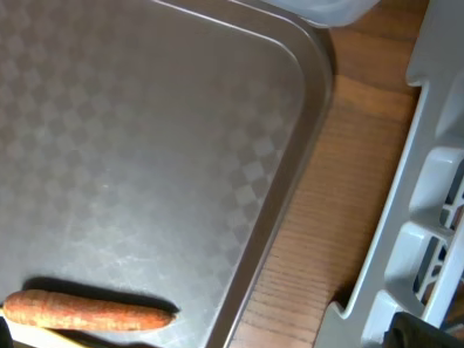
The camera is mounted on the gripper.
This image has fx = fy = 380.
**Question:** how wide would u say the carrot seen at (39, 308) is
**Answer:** The real-world width of the carrot seen at (39, 308) is close to 2.3 centimetres.

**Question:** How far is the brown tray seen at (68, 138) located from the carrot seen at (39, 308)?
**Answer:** The estimated distance from the carrot seen at (39, 308) to the brown tray seen at (68, 138) is 12.5 centimetres.

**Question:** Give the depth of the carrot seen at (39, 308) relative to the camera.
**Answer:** Seen from the camera, the carrot seen at (39, 308) lies at a depth of 27.5 centimetres.

